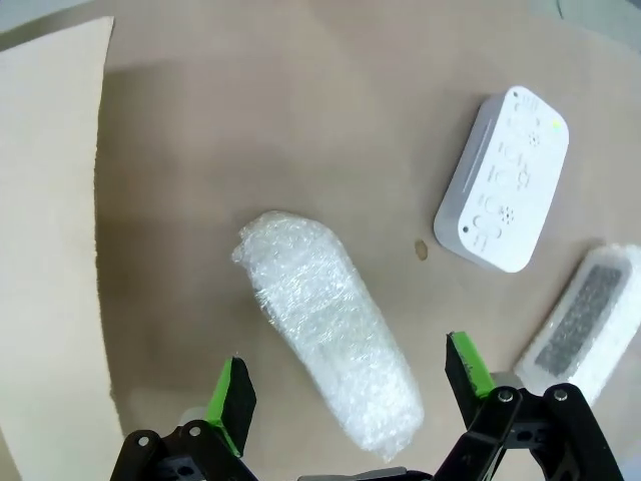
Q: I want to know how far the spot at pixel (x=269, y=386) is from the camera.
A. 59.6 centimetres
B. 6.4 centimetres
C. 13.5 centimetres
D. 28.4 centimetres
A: D
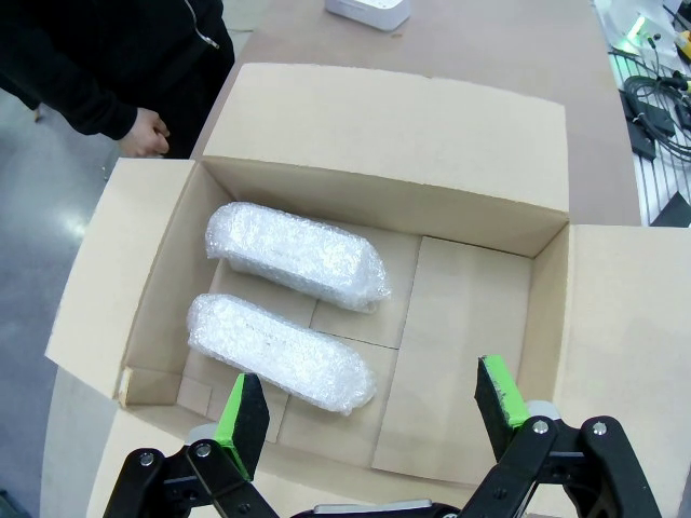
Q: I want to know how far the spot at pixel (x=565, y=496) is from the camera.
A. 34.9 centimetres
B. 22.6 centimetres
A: B
